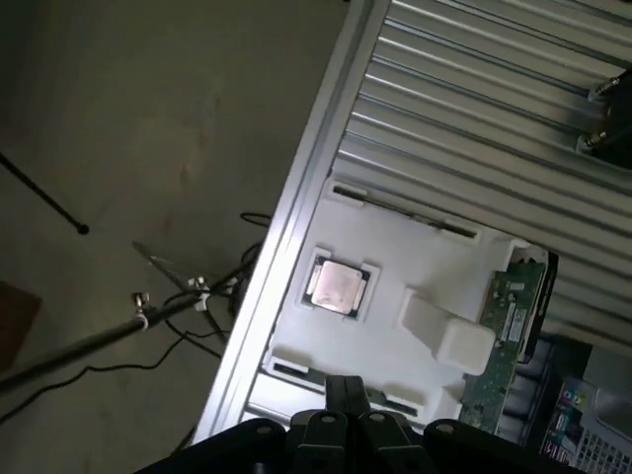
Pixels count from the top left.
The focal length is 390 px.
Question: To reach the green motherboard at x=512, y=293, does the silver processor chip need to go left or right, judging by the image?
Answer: Right

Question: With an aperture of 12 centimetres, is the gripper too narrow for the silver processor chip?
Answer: No

